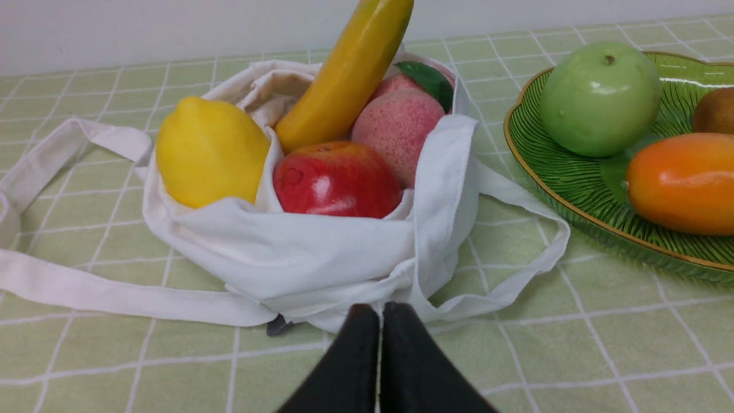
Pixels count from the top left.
**The green apple near <600, 97> or the pink peach near <395, 123>, which one's closer?**
The pink peach.

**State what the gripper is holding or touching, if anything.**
The gripper isn't holding anything.

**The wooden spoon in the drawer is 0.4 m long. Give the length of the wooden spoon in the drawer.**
The wooden spoon in the drawer is 0.4 m long.

**how far away is the surface at <717, 124> from the camera in this shot**
Approximately 0.359 metres.

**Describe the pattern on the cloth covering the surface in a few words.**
Light grid lines on green

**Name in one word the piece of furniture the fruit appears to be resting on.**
Table

**Tell me how far into the scene the yellow lemon near <209, 149> sits, measured from the camera.**
Approximately 0.271 metres.

**In three-dimensional space, how far apart are the yellow lemon near <209, 149> and the orange mango near <682, 180>?**
Approximately 0.257 metres.

